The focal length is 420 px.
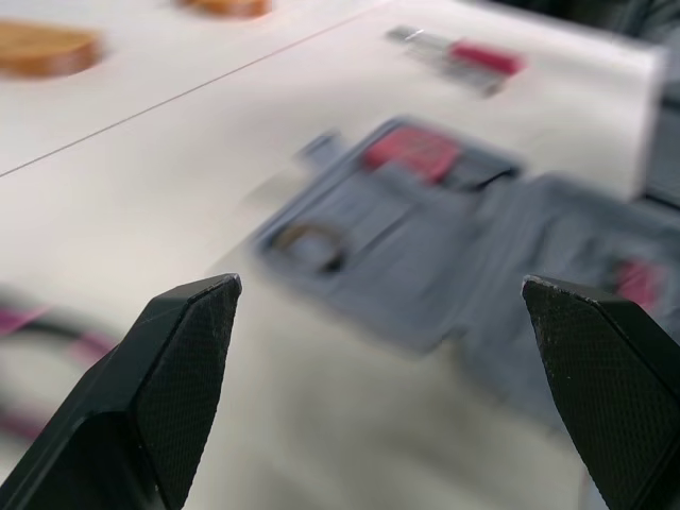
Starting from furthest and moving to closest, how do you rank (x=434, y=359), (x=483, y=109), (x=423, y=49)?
(x=423, y=49), (x=483, y=109), (x=434, y=359)

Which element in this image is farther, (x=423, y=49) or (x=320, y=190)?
(x=423, y=49)

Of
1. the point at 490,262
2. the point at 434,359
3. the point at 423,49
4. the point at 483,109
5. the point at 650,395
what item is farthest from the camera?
the point at 423,49

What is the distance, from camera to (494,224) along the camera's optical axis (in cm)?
27.2

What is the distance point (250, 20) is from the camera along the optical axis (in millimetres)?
539

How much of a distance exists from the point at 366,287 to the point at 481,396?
0.080 metres

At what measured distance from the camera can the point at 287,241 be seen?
24.7cm

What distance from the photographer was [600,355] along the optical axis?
73 mm

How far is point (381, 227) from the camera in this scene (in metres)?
0.266

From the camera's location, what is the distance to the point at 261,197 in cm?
28.5

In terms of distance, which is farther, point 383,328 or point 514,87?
point 514,87

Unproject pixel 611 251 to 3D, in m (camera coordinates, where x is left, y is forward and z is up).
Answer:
(-0.175, 0.265, 0.001)

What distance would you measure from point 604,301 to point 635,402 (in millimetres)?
19

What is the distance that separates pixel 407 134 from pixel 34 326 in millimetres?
278

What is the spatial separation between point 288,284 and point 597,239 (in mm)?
204

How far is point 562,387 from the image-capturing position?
3.34 inches

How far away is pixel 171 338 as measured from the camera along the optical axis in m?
0.066

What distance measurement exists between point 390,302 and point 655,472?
166mm

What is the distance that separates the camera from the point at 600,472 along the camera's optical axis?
0.072 meters

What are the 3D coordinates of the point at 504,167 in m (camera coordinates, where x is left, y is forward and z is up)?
(-0.128, 0.321, 0.066)

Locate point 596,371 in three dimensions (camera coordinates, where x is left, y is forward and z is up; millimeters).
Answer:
(-46, 74, -21)

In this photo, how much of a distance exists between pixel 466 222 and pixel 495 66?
0.309 m

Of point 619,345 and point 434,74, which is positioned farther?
point 434,74
